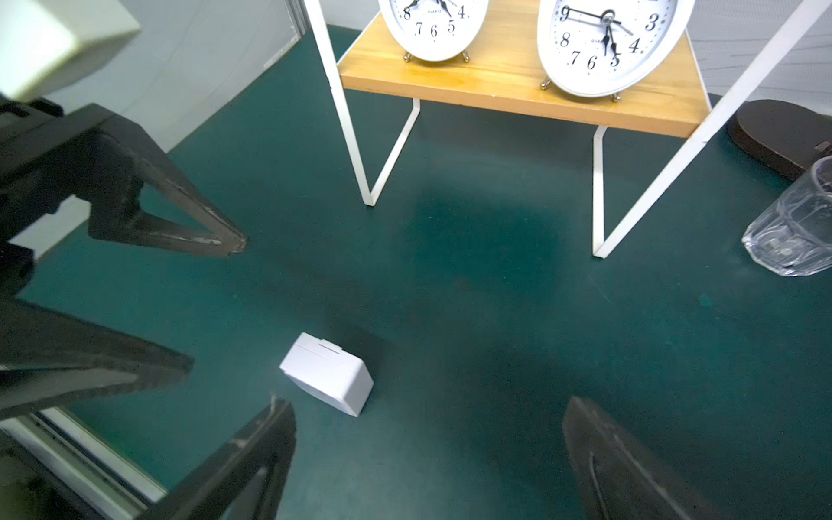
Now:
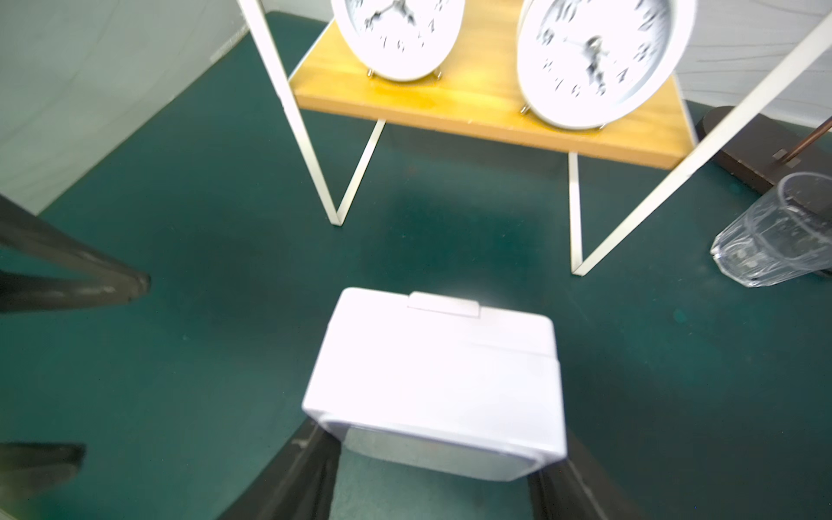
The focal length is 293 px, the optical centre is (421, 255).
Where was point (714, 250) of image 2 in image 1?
[745, 239]
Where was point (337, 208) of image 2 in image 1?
[371, 189]
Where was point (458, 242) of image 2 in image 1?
[482, 224]
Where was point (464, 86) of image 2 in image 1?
[490, 67]
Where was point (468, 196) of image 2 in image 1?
[492, 184]
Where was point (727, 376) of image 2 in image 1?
[756, 360]
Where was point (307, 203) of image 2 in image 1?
[342, 186]
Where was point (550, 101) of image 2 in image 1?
[568, 72]
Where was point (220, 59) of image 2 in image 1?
[272, 65]
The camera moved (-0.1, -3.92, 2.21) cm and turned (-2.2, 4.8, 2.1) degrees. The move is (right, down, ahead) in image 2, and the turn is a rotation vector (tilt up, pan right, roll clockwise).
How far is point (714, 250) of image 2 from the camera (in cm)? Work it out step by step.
Same point in image 1: (745, 239)
Lens distortion: small
Without the rotation = (745, 239) rotated by (2.2, -4.8, -2.1) degrees = (695, 219)
Parallax in y = 219 - 250 = -31 px
Pixels from centre = 219 - 255 = -36 px
Depth = (focal length × move down - pixels from centre × move ahead) / parallax = (293 × (-3.92) - (-36) × 2.21) / (-31) = (-1148.56 - (-79.56)) / (-31) = -1069 / (-31) = 34.5 cm
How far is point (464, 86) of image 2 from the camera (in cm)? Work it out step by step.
Same point in image 1: (490, 67)
Lens distortion: small, but non-square pixels can throw off triangulation
Depth ≈ 22.7 cm
